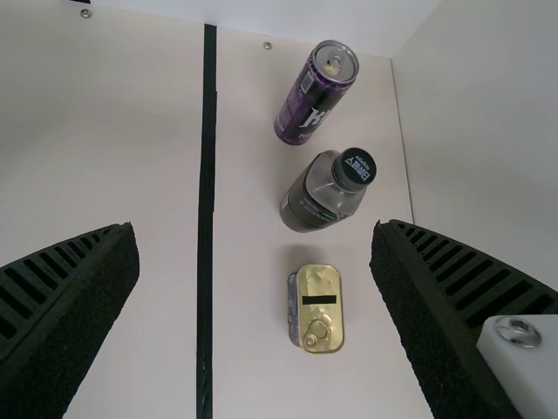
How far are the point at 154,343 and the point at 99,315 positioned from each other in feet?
1.09

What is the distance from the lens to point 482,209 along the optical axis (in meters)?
0.41

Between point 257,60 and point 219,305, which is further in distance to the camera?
point 257,60

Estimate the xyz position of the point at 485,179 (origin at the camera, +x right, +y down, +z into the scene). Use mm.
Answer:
(248, -36, 410)

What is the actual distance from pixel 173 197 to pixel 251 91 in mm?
199

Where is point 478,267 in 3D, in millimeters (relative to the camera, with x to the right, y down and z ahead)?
(48, 14, 82)

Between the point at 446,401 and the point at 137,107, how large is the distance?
1.553 feet

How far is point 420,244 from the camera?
9.6 cm

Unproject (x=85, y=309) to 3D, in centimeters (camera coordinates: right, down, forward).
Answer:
(-4.6, 2.4, 8.1)

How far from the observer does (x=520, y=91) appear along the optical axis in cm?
37.2

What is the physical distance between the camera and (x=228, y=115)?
0.48m

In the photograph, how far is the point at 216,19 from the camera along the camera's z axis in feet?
1.67

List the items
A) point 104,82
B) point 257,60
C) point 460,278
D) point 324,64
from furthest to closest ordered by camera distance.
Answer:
point 257,60 > point 104,82 > point 324,64 > point 460,278

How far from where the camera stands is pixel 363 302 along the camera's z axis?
0.47m

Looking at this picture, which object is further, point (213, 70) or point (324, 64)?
point (213, 70)

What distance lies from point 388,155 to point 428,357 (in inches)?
19.82

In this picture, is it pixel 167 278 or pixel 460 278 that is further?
pixel 167 278

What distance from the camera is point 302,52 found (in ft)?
1.81

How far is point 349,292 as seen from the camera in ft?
1.52

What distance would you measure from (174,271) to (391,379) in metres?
0.31

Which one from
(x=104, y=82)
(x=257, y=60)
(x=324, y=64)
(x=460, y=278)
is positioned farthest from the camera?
(x=257, y=60)

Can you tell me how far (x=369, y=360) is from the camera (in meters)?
0.45

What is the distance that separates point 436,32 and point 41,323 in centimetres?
58.4
